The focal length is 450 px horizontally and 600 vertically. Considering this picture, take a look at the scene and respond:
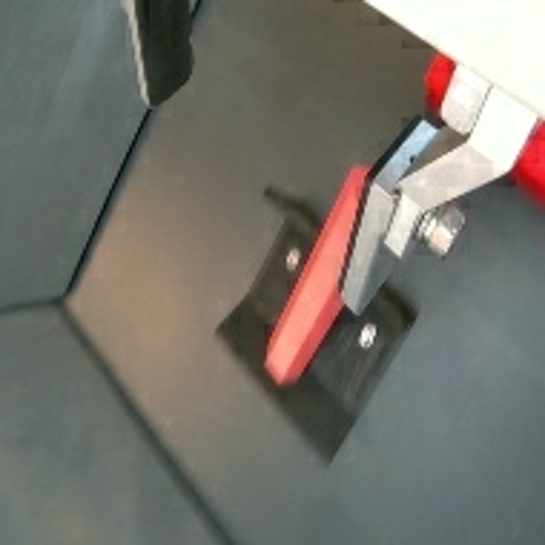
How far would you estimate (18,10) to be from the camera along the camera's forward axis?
37.7cm

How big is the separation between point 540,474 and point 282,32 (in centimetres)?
32.4

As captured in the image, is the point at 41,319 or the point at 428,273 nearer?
the point at 428,273

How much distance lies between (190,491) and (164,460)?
0.111ft

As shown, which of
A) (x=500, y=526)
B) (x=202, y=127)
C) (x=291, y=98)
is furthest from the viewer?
(x=202, y=127)

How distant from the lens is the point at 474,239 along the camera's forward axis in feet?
1.123

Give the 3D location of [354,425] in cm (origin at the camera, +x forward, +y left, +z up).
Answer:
(37.3, -6.6, -9.3)

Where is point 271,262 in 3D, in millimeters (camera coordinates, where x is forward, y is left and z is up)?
(390, 2, 7)

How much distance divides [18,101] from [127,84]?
10.4 centimetres

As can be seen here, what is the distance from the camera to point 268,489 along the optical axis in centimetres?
39.8

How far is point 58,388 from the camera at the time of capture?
0.439 metres

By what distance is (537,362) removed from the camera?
32.9 cm

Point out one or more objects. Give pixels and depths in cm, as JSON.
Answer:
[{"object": "fixture", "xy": [325, 374], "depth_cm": 37.4}, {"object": "rod", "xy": [308, 305], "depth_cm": 31.0}]

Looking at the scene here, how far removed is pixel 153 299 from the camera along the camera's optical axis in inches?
17.34

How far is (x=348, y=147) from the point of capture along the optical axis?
37.4 centimetres

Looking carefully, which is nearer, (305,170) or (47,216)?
(305,170)

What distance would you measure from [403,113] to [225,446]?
0.265 metres

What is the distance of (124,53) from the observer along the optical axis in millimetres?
412
